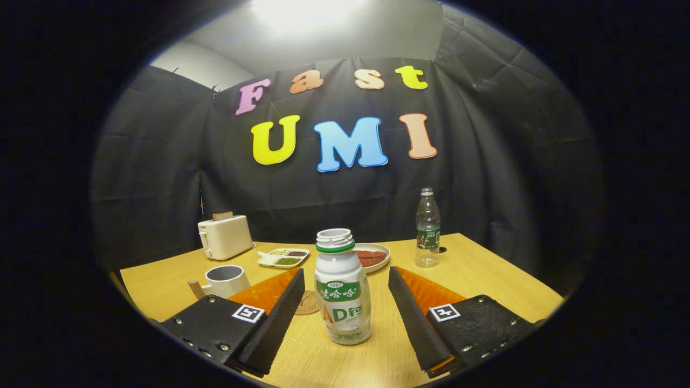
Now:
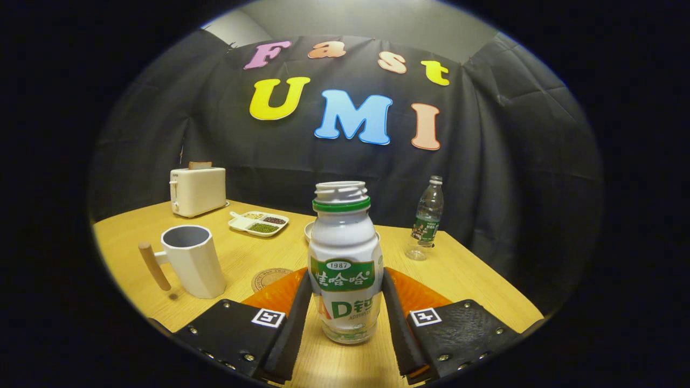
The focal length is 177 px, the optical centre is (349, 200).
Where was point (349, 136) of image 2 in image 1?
[349, 164]
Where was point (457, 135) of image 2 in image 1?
[450, 135]
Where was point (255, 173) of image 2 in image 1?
[274, 213]
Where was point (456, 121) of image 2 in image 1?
[446, 121]
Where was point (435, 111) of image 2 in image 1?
[423, 117]
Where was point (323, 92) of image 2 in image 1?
[315, 127]
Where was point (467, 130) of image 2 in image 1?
[457, 128]
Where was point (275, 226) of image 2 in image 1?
[298, 258]
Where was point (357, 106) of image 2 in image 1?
[349, 134]
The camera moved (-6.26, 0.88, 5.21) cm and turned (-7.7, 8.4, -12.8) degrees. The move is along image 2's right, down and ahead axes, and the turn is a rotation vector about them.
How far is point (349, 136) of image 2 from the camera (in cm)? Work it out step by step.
In image 1: (349, 164)
Lens distortion: too large to triangulate
Depth by eye ≈ 76.0 cm
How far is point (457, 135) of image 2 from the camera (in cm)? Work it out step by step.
In image 1: (450, 135)
Lens distortion: too large to triangulate
Depth by eye ≈ 76.2 cm
